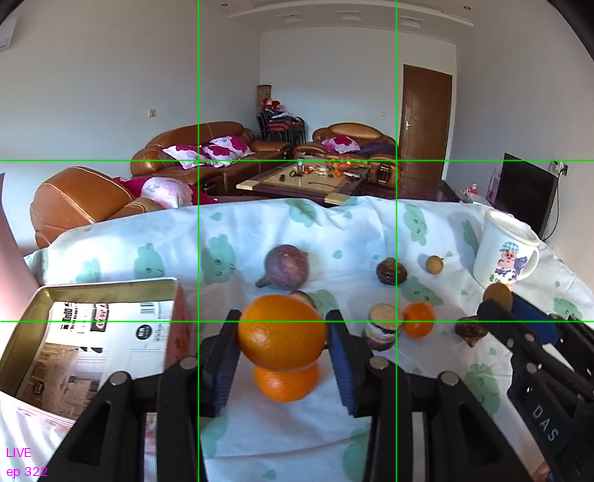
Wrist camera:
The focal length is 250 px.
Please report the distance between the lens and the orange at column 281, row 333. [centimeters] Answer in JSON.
{"estimate_cm": 9.1}

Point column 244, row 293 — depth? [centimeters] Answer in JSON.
{"estimate_cm": 25.7}

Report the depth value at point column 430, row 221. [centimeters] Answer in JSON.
{"estimate_cm": 34.1}

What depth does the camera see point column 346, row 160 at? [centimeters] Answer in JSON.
{"estimate_cm": 209.6}

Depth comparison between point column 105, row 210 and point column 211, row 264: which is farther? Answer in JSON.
{"estimate": "point column 105, row 210"}

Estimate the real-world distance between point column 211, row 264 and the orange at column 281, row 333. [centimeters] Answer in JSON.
{"estimate_cm": 20.8}

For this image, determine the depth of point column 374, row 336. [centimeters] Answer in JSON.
{"estimate_cm": 19.4}

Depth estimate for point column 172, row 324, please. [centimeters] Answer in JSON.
{"estimate_cm": 16.0}

